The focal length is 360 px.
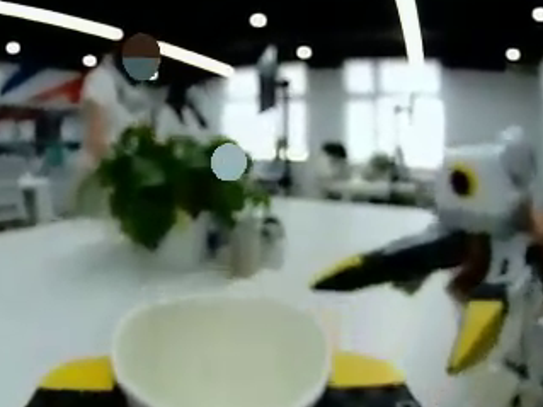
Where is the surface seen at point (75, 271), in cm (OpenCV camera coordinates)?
(-40.4, 14.5, 67.0)

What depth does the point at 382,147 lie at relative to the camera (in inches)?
209.12

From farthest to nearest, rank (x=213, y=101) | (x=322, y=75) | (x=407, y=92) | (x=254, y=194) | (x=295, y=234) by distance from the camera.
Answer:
(x=213, y=101)
(x=322, y=75)
(x=407, y=92)
(x=295, y=234)
(x=254, y=194)

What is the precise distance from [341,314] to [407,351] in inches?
5.76

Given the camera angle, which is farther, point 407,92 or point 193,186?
point 407,92

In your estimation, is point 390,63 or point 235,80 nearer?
point 390,63

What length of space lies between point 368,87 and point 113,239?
5.15m

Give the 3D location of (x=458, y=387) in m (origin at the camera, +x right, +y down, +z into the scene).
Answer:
(0.230, 0.211, 0.347)

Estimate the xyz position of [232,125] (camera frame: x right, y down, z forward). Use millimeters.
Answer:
(-641, -1323, 6030)

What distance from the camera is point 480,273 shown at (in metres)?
0.29

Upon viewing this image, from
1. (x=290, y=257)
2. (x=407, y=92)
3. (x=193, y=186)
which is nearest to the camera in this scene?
(x=193, y=186)

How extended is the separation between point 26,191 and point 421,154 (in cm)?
500.3

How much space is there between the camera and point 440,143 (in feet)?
16.18

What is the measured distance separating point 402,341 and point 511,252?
0.924 ft

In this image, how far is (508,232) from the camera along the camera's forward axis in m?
0.25

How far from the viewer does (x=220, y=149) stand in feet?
2.36

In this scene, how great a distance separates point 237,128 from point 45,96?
3251 mm

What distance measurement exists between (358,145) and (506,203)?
5.40 metres

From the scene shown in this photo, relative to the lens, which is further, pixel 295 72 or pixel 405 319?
pixel 295 72

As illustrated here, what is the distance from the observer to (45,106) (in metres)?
4.74

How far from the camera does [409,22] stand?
3480 millimetres

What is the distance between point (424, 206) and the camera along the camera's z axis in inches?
118.18

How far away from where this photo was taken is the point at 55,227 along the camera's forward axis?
1048 millimetres
